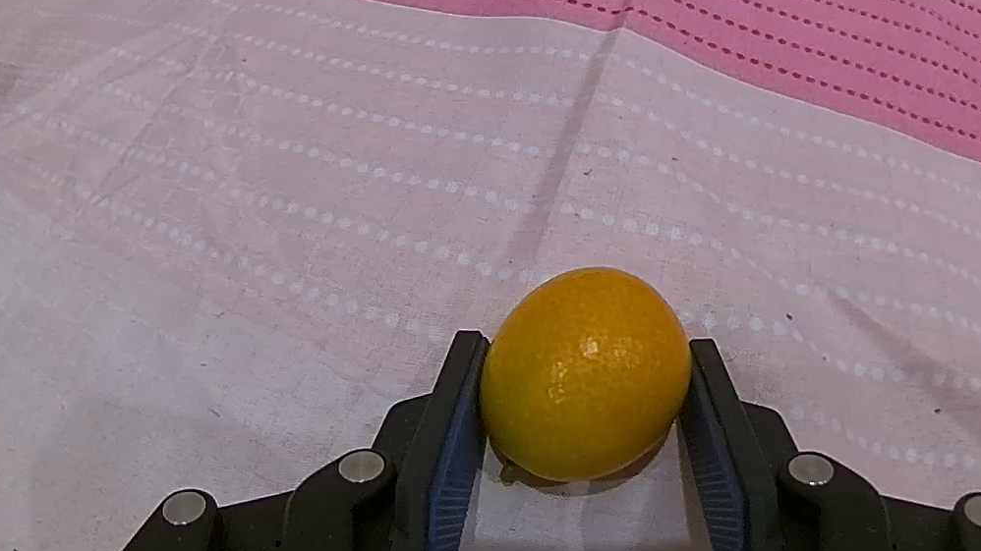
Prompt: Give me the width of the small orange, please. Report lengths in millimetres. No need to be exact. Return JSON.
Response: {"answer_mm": 33}

